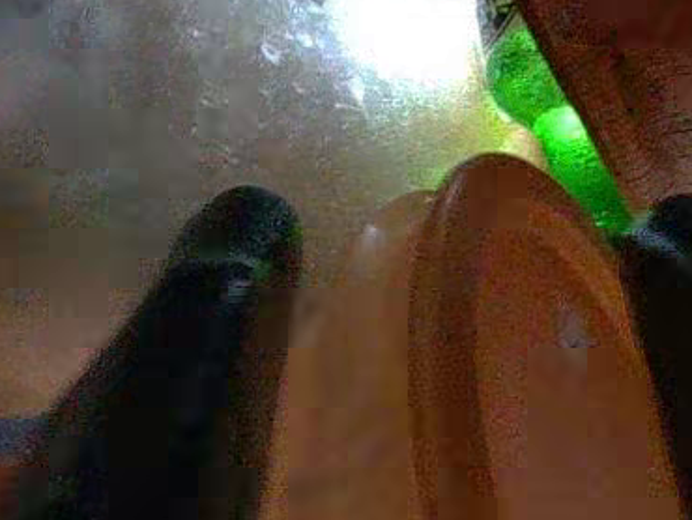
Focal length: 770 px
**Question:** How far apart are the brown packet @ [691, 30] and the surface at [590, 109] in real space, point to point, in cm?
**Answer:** approx. 3.3 centimetres

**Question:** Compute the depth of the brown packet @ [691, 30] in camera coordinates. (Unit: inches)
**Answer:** approx. 7.2 inches

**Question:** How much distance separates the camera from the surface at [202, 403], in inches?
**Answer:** approx. 2.6 inches

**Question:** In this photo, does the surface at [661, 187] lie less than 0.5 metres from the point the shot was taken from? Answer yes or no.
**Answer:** yes

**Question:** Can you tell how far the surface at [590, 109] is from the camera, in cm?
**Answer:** approx. 20.2 centimetres

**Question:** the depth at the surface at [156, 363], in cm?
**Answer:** approx. 6.7 centimetres

